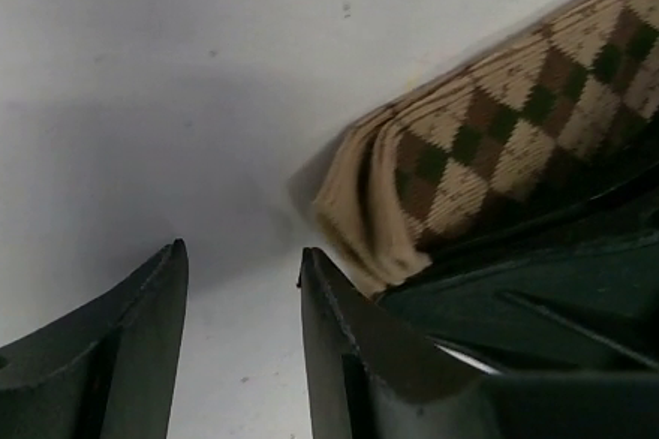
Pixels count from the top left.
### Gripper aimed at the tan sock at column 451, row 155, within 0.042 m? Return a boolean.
False

